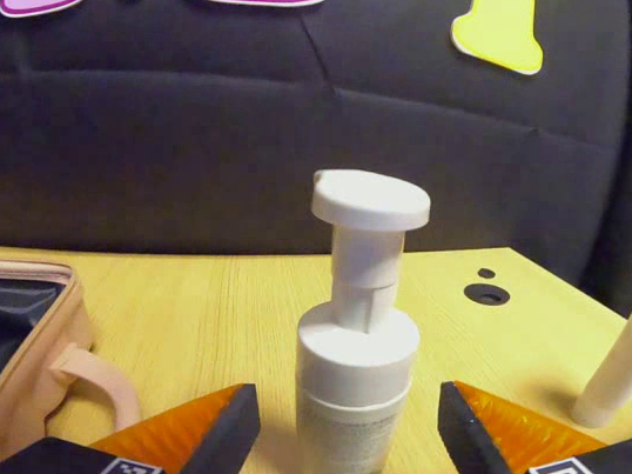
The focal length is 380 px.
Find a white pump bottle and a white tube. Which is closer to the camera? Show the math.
White pump bottle: pixel (358, 335), depth ≈ 11.7 cm
White tube: pixel (604, 396), depth ≈ 20.2 cm
Compare the depths: 11.7 < 20.2
Closer to the camera: white pump bottle
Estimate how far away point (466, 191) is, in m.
0.514
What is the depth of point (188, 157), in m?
0.382
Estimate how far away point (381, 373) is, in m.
0.111
